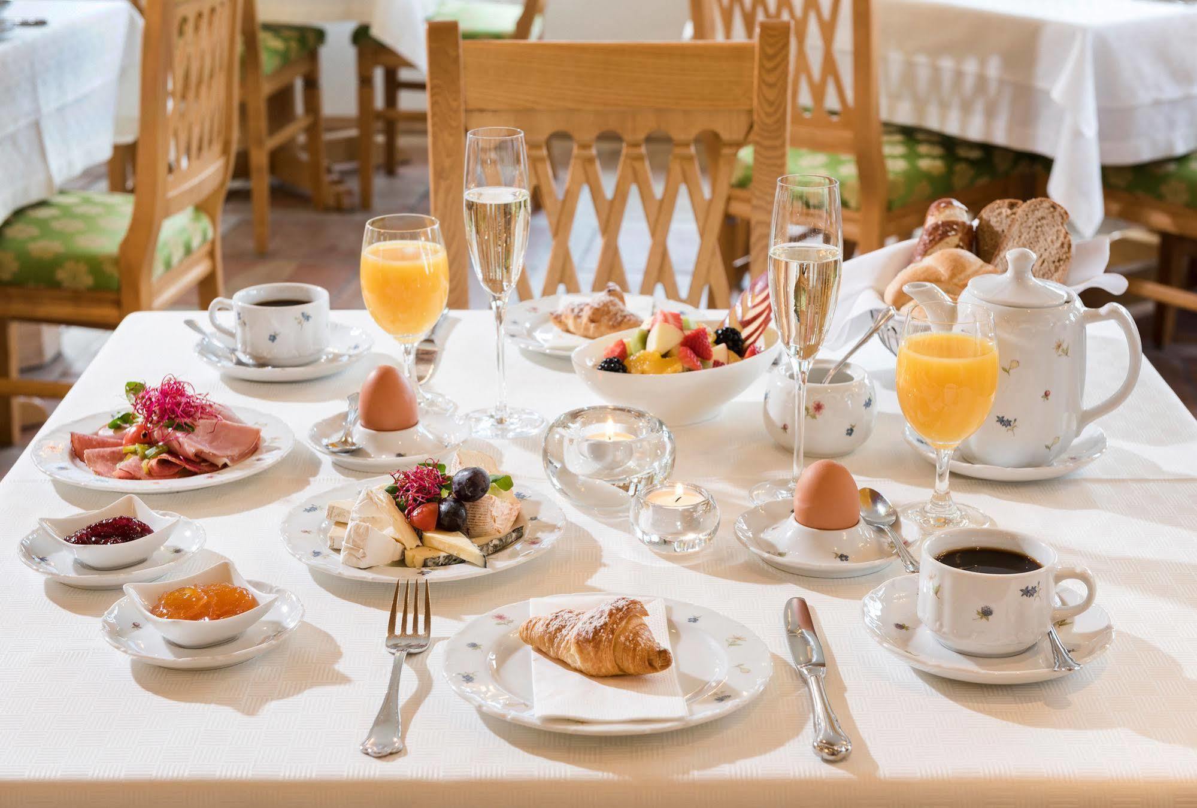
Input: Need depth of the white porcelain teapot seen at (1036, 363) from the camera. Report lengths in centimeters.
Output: 134.9
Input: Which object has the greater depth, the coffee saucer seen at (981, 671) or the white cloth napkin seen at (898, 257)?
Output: white cloth napkin
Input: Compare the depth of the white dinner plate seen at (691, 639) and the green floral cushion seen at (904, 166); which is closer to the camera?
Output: white dinner plate
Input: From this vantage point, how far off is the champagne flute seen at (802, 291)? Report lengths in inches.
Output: 51.2
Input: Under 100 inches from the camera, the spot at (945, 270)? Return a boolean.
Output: True
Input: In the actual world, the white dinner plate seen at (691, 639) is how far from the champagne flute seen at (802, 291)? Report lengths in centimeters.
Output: 27.7
